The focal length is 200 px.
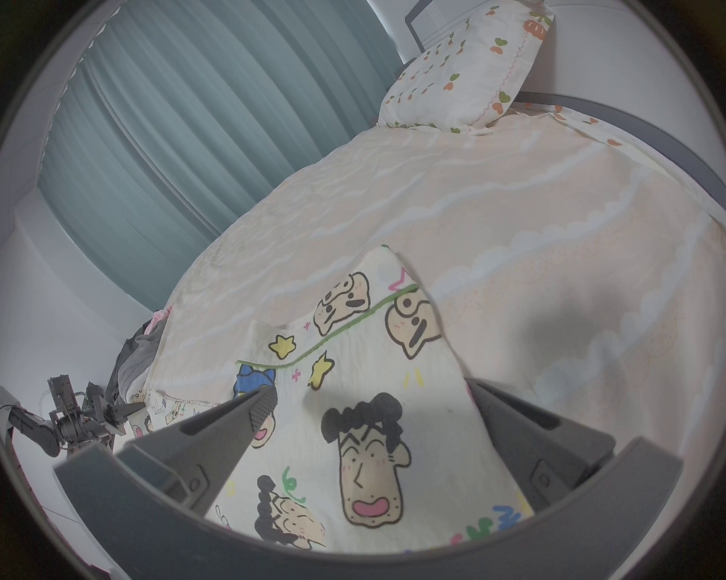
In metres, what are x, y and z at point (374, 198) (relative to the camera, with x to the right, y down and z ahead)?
(0.015, -0.118, 0.235)

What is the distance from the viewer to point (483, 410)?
0.211ft

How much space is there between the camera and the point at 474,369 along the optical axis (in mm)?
80

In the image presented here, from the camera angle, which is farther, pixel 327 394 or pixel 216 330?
pixel 216 330

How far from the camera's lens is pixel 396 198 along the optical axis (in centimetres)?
20.6

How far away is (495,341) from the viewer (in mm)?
81

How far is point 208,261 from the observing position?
2.308ft

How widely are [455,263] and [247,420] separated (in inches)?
5.45

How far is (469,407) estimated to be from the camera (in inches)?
2.70

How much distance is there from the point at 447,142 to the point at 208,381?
47.3 cm

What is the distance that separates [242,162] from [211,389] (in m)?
1.370

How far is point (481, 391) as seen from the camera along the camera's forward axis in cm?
6.8

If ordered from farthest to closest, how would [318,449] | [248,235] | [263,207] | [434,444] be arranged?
[263,207] > [248,235] > [318,449] > [434,444]

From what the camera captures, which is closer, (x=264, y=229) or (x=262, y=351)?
(x=262, y=351)

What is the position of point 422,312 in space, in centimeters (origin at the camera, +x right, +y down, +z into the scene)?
(3.3, 1.2, 10.4)

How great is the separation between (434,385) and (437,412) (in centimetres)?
1.3

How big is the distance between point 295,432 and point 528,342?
0.445 feet

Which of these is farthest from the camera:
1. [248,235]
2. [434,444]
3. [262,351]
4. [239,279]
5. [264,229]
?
[248,235]

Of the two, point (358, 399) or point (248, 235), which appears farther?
point (248, 235)

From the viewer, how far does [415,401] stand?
8.1 centimetres

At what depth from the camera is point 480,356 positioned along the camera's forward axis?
8.1cm

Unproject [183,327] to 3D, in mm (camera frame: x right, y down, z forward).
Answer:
(-424, 88, 359)

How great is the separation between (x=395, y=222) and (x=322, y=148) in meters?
1.220
